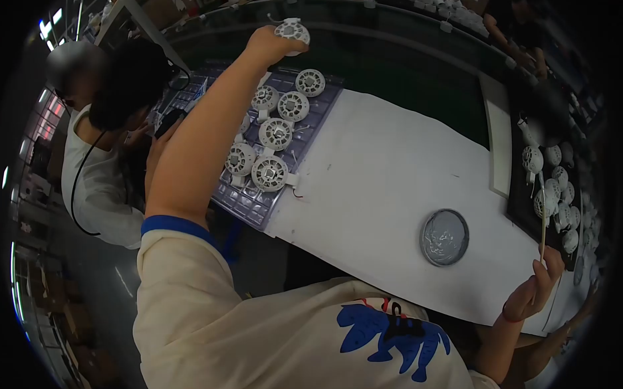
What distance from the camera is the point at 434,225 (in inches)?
11.91

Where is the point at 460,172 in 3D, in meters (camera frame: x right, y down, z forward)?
(0.298, -0.042, 0.325)

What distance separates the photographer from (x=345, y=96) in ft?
1.35

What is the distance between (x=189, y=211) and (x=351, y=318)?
8.75 inches

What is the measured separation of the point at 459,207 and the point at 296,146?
0.34 meters

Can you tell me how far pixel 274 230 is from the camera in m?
0.37

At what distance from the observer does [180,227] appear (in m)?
0.18

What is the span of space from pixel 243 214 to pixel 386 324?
30.9 centimetres

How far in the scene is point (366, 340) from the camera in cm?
17.8

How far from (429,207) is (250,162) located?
33.2 cm

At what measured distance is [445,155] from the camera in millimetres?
342

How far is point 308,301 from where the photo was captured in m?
0.23

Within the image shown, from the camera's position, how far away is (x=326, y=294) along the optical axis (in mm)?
275

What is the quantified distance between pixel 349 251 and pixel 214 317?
0.25 metres

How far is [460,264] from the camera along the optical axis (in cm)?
27.1

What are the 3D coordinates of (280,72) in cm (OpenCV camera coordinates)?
(-7.9, -31.8, 45.9)

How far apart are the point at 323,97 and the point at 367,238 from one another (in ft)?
1.02

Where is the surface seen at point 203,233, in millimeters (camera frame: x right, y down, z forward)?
(-118, 43, 198)
